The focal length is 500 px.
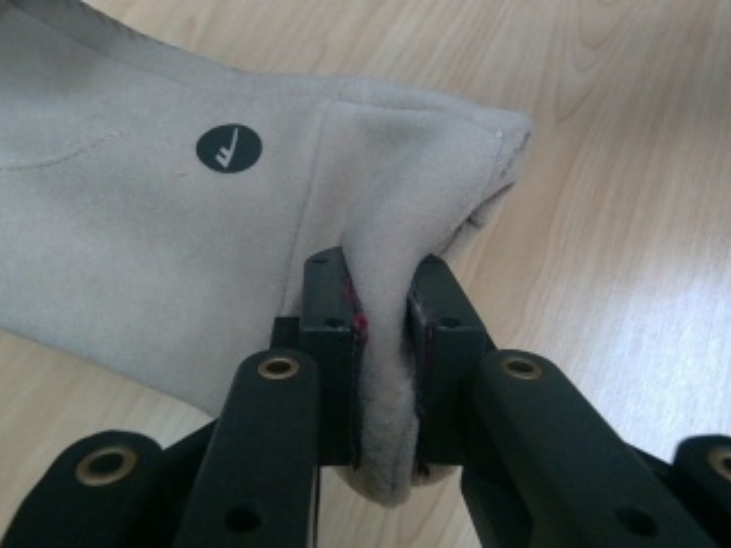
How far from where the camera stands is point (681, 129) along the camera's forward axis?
0.22 metres

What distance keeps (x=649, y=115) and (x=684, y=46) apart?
4.2 centimetres

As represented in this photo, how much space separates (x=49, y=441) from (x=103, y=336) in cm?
11.4

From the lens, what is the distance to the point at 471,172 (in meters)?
0.11

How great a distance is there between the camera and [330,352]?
0.08 metres

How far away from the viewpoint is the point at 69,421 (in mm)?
202

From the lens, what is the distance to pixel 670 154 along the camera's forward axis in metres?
0.21

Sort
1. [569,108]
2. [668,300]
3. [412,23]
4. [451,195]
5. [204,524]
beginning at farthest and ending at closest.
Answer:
[412,23]
[569,108]
[668,300]
[451,195]
[204,524]

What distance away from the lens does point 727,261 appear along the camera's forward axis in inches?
7.61

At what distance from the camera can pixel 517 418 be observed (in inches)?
2.45

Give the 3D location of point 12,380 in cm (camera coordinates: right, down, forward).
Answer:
(-16.2, 4.9, 21.3)

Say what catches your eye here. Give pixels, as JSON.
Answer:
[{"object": "round dark logo", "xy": [229, 147]}]

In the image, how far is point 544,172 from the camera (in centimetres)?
22.0

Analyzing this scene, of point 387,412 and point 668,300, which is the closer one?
point 387,412

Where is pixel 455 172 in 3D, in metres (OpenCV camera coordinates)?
(0.019, -0.022, 0.109)

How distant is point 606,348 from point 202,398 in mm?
143

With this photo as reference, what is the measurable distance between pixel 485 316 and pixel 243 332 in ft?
0.34
